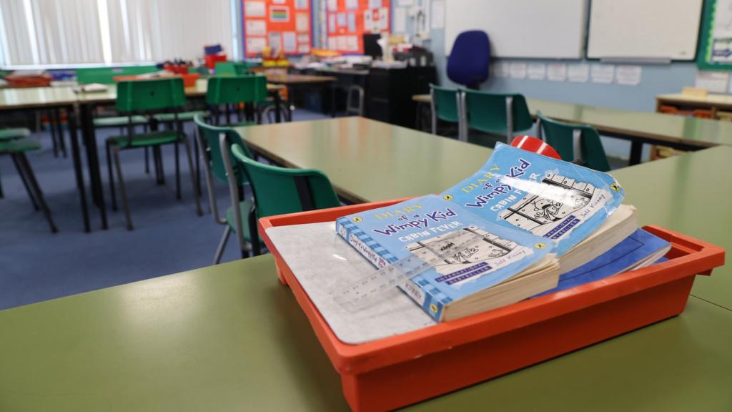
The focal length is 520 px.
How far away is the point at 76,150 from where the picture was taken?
3248 mm

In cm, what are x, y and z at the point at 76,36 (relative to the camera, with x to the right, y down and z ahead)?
(-410, -241, 732)

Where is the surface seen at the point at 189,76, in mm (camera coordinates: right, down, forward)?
(-1358, -1000, 3979)

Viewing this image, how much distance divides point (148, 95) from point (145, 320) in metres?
2.88

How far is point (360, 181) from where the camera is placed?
1.43 meters

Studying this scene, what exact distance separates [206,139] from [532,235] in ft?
5.41

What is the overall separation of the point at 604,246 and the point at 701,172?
3.62 ft

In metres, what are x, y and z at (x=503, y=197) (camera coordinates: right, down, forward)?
(0.19, -0.01, 0.70)

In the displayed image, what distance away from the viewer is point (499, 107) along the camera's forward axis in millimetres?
3000

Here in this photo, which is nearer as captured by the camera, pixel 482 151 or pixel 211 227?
pixel 482 151

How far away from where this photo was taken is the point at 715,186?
133 cm

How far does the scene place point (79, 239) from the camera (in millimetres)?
3014

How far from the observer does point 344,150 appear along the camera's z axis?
185 centimetres

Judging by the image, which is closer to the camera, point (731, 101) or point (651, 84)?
point (731, 101)

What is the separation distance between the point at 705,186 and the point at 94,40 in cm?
811

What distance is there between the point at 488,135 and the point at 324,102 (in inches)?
115

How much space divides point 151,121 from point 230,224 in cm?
221

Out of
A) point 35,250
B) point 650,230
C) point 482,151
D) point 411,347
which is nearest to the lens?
point 411,347

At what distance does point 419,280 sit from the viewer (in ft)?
1.80

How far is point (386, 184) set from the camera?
139 centimetres

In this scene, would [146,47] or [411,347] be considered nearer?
[411,347]

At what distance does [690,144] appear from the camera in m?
2.11

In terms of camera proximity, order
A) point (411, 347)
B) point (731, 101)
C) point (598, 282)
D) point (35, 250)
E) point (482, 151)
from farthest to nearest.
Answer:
point (731, 101)
point (35, 250)
point (482, 151)
point (598, 282)
point (411, 347)
